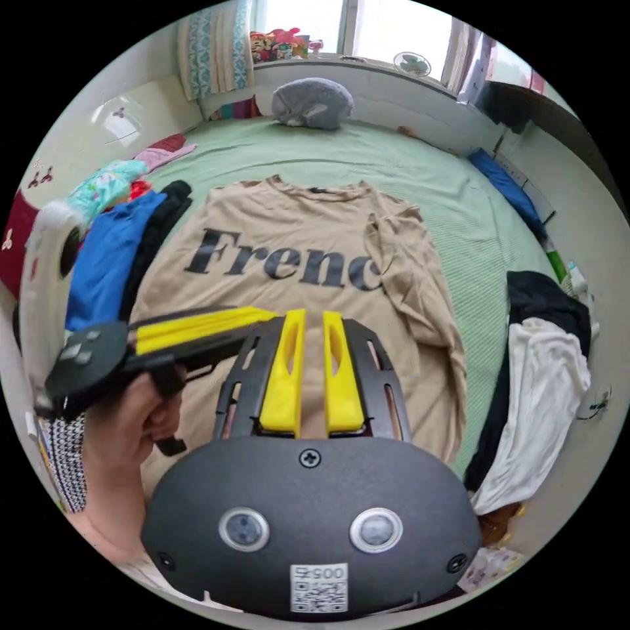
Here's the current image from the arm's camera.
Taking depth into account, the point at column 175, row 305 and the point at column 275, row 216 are 23.4 cm apart.
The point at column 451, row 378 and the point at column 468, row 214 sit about 47.0 cm from each other.
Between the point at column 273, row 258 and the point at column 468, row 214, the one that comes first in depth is the point at column 273, row 258.
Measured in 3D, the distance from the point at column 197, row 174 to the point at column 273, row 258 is 50.4 cm.
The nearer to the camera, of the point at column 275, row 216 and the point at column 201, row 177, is the point at column 275, row 216.
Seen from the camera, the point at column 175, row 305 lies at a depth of 24.1 cm.
